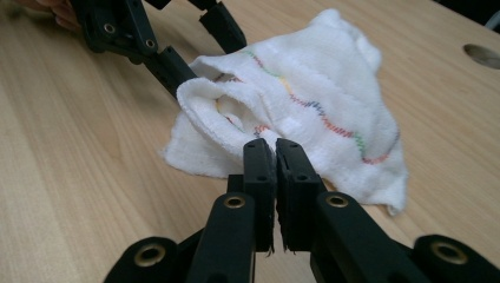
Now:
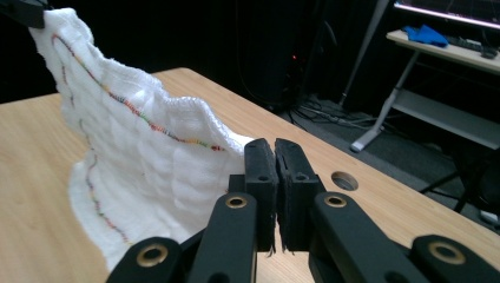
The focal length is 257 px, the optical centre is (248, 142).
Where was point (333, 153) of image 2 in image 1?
[463, 24]
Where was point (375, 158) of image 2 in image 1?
hidden
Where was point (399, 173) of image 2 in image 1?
hidden
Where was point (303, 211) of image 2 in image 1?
on the gripper
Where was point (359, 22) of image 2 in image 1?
out of view
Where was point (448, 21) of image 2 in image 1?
out of view
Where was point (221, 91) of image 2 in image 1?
out of view
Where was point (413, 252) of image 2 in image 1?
on the gripper
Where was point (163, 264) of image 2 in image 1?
on the gripper
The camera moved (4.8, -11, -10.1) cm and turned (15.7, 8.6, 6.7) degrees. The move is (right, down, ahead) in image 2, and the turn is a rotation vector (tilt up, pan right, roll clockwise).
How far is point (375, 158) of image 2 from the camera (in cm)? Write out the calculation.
Match in image 1: hidden, so can't triangulate
Estimated depth ~ 170.5 cm
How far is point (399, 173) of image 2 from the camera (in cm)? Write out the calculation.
Match in image 1: hidden, so can't triangulate
Estimated depth ~ 161.1 cm
